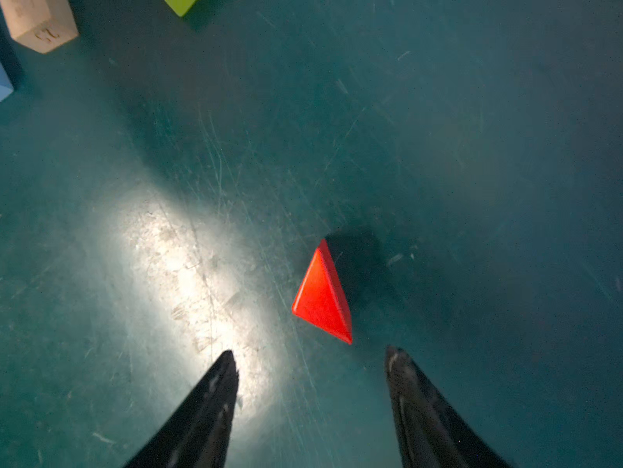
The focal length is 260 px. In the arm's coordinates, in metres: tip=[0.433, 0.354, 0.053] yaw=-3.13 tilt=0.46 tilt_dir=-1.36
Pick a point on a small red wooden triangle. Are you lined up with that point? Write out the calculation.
Small red wooden triangle: at (322, 299)
Spot straight below the gripper: (323, 336)
Error right in the image ≈ 0.000 m
Error up in the image ≈ 0.024 m
Image right, in the arm's axes = (cos(yaw), sin(yaw)) = (cos(-3.13), sin(-3.13)) = (-1.000, -0.012)
Image up, in the arm's axes = (-sin(yaw), cos(yaw)) = (0.012, -1.000)
Move = error right * image right + error up * image up = 0.000 * (-1.000, -0.012) + 0.024 * (0.012, -1.000) = (0.000, -0.024) m
Target = tip + move = (0.433, 0.354) + (0.000, -0.024) = (0.433, 0.330) m
Distance to move = sqrt(0.000^2 + (-0.024)^2) = 0.024 m
Lined up (within 0.02 m)? 0.024 >= 0.02, so no
